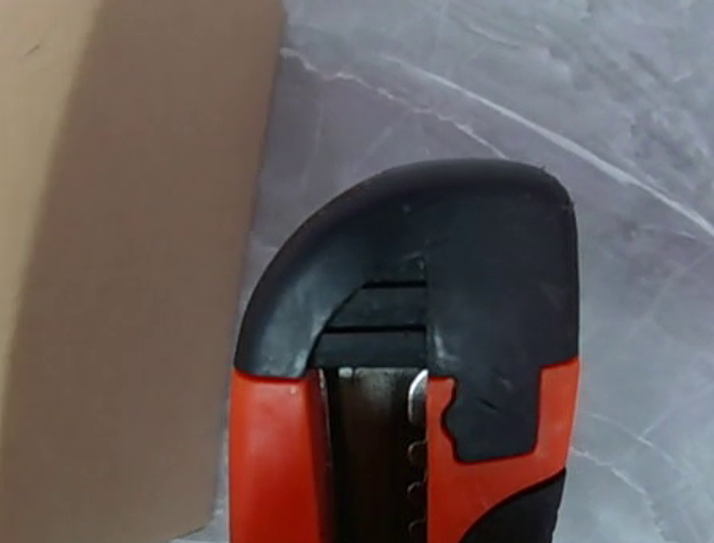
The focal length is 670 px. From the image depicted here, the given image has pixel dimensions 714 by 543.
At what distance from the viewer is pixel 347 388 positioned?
0.224ft

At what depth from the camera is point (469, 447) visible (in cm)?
6.6

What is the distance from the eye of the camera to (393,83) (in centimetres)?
28.3

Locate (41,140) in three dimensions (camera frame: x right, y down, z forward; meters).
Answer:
(-0.054, -0.023, 0.104)

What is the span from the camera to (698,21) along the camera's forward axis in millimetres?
282

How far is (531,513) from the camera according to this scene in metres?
0.068

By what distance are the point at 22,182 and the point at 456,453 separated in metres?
0.083

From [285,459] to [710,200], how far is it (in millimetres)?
253

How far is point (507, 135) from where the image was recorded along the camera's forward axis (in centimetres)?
27.2

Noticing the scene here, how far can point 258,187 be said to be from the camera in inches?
10.84

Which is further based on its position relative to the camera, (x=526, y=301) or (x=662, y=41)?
(x=662, y=41)

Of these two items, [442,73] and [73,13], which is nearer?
[73,13]

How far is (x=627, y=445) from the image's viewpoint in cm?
23.3

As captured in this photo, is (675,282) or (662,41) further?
(662,41)

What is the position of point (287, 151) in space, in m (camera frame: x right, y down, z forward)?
(-0.029, -0.051, 0.279)

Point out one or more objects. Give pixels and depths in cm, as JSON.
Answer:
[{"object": "red-and-black utility knife", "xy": [406, 467], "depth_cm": 7.0}]

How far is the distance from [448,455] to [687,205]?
0.775 feet

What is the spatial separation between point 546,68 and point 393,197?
24.5 cm
